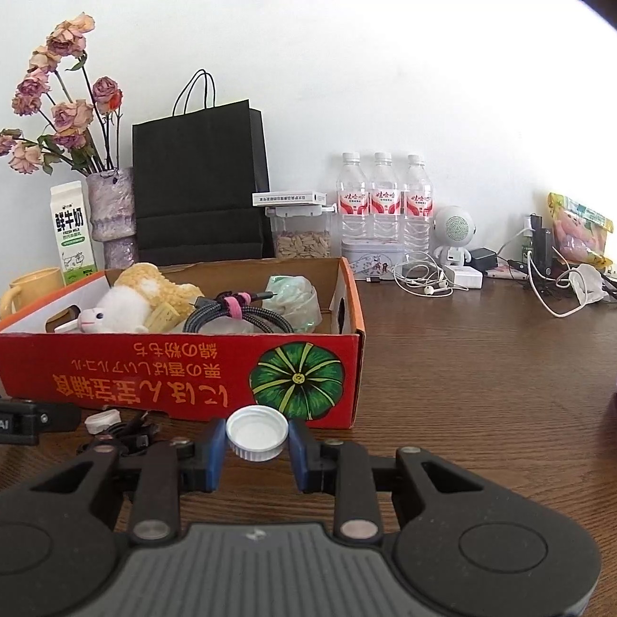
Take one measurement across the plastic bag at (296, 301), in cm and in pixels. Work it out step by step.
Physical span ≈ 6.9 cm
Opposite edges: (268, 281), (321, 319)
Span in pixels = √((321 − 268)² + (319 − 281)²) = 65 px
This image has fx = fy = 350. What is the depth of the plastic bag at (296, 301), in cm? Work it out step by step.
Depth = focal length × physical span ÷ span in pixels = 350 × 6.9 ÷ 65 = 37.2 cm
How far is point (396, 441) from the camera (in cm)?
21.4
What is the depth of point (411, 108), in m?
0.53
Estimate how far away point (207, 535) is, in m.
0.05
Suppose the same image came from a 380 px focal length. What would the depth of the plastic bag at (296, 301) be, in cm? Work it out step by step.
Depth = focal length × physical span ÷ span in pixels = 380 × 6.9 ÷ 65 = 40.3 cm
